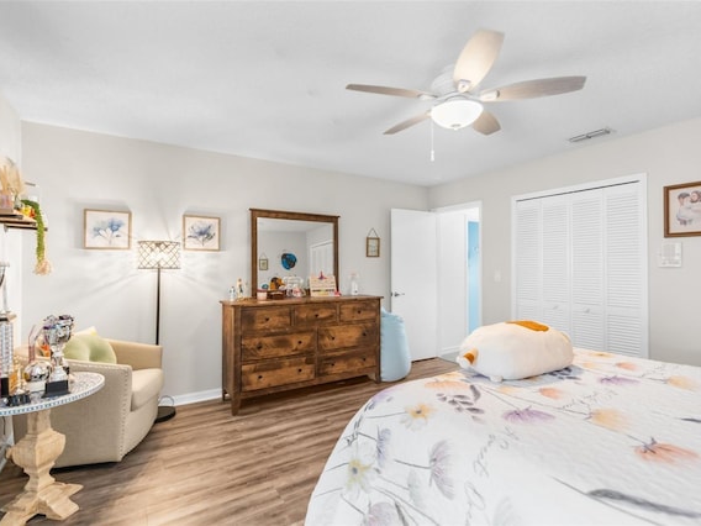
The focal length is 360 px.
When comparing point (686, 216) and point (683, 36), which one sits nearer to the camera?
point (683, 36)

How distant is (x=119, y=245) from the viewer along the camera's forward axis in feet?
11.0

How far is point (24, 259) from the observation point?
9.98ft

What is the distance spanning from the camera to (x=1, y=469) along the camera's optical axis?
2.39 m

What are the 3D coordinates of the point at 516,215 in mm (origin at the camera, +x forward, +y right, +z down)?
(4118, 1914, -547)

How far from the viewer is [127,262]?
3401 mm

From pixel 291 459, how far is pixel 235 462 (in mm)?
376

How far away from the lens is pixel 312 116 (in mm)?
2853

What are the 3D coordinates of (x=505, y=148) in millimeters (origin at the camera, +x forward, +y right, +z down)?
(3551, 1538, -1131)

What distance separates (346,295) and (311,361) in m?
0.97

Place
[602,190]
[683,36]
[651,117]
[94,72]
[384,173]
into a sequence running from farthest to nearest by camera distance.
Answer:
[384,173] > [602,190] > [651,117] > [94,72] > [683,36]

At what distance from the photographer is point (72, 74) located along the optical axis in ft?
7.62

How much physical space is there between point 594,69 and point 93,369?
11.8 ft

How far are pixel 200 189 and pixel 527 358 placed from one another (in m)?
3.29

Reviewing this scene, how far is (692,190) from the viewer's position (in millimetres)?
2801

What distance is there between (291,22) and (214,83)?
0.84 meters

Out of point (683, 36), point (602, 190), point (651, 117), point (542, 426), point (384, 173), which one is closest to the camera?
point (542, 426)

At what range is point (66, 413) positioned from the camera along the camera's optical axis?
92.8 inches

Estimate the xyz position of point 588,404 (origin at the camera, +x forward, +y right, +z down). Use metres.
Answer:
(1.42, 0.95, 0.57)

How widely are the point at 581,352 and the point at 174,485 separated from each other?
8.66ft

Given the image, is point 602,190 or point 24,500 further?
point 602,190

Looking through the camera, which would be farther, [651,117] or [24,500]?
[651,117]

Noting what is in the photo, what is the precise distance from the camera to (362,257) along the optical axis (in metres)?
4.72
